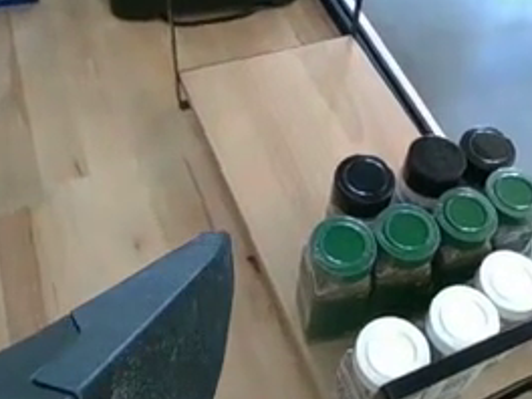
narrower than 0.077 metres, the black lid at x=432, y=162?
yep
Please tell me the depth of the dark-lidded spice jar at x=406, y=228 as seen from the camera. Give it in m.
0.439 metres from the camera.
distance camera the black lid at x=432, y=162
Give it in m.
Close to 0.475 metres.
